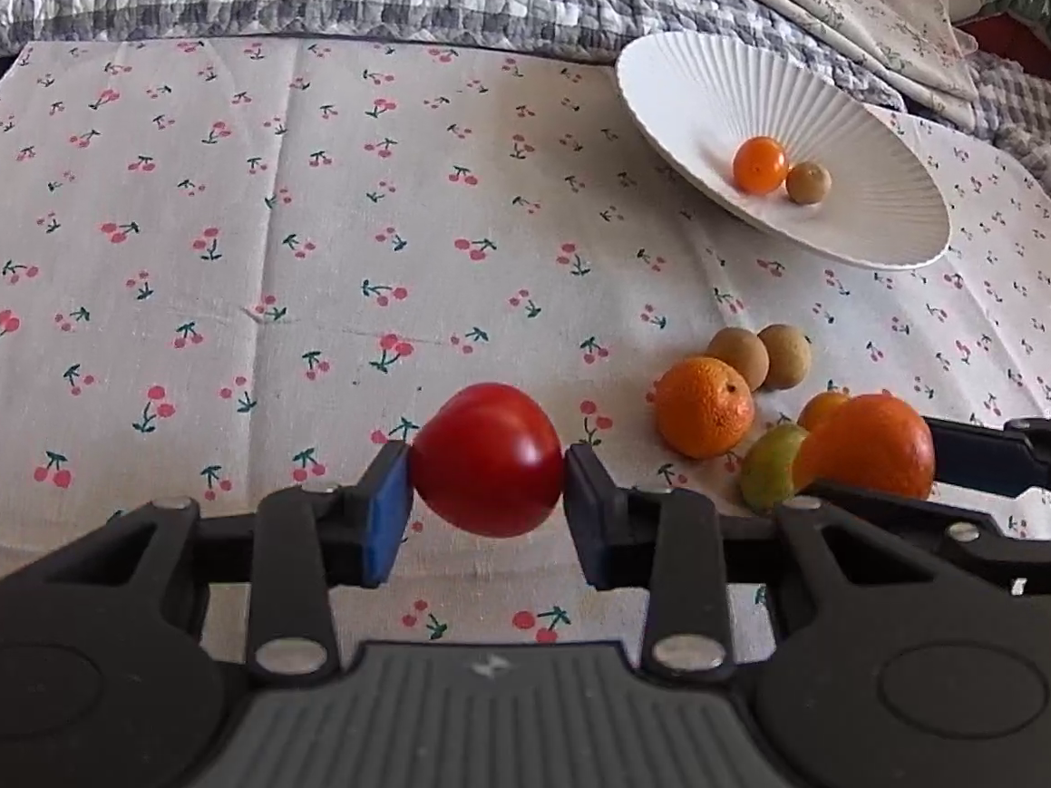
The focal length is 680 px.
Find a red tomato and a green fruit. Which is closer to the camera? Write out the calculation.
Red tomato: pixel (487, 461), depth ~ 13.9 cm
Green fruit: pixel (771, 465), depth ~ 21.9 cm
Depths: 13.9 < 21.9
Closer to the camera: red tomato
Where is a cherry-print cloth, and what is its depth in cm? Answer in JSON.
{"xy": [227, 279], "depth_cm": 25.3}
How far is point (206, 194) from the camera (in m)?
0.28
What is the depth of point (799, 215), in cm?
35.6
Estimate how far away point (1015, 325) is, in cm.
34.8
